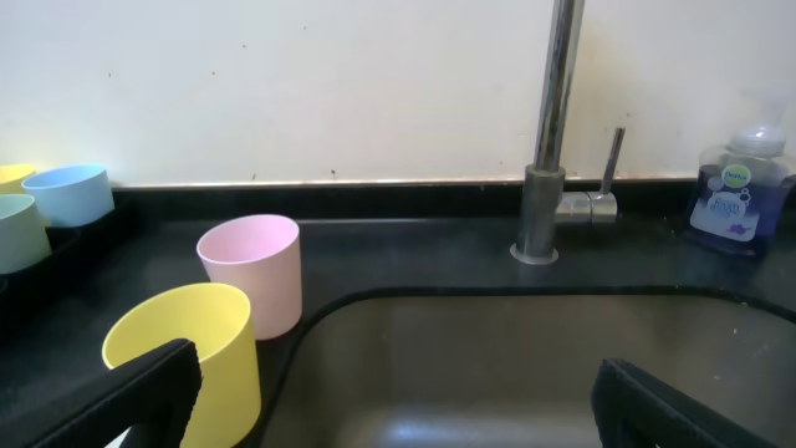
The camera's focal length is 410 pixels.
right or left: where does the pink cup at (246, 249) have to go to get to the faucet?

right

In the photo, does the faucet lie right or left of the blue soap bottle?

left

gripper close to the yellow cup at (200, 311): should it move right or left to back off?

right

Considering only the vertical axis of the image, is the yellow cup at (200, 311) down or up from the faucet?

down

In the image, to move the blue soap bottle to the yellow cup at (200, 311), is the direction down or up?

down

